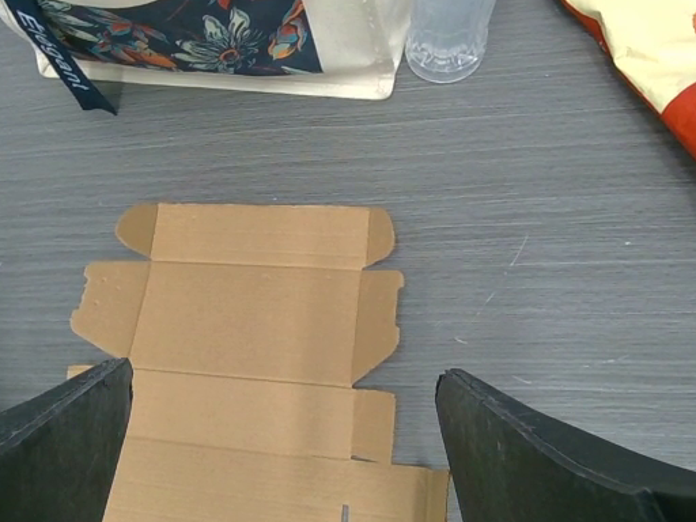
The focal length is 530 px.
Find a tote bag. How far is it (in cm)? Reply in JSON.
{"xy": [297, 41], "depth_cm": 39.5}
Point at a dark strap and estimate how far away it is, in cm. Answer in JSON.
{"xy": [42, 36], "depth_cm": 39.5}
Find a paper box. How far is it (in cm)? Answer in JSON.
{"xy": [264, 518], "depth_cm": 36.1}
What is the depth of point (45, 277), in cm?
44.5
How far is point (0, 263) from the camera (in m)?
0.457
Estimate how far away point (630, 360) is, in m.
0.351
